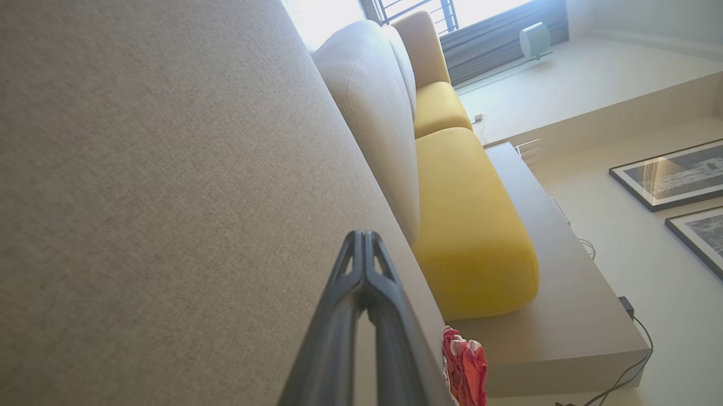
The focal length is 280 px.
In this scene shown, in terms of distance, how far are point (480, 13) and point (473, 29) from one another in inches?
9.33

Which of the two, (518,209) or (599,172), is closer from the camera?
(518,209)

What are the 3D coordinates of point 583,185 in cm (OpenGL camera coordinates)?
(137.2, 18.1, -166.8)

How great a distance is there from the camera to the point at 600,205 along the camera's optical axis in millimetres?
1501

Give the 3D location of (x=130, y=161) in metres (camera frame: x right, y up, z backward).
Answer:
(-0.114, 0.026, -0.132)

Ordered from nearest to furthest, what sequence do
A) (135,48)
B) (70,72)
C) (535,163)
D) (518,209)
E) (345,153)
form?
(70,72) < (135,48) < (345,153) < (518,209) < (535,163)

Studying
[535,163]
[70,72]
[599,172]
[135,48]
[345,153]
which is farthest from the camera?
[535,163]

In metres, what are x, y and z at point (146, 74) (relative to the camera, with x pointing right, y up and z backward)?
(-0.121, 0.079, -0.149)

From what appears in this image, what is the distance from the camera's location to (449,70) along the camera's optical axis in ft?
11.535

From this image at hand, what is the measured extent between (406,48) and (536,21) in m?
1.789

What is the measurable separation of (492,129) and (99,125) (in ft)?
7.922

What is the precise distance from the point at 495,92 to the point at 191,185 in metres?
3.217

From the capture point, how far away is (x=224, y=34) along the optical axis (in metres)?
0.218

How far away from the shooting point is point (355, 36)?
105.0cm

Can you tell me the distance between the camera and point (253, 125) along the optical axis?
0.712 feet

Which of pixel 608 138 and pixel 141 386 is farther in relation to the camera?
pixel 608 138

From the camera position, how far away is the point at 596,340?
801 millimetres

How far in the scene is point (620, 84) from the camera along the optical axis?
6.181 feet

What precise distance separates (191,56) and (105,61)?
60 millimetres

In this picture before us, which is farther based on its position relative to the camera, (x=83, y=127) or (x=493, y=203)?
(x=493, y=203)

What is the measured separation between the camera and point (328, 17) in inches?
73.37

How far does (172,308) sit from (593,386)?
127.3cm

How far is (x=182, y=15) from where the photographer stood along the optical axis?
0.606ft
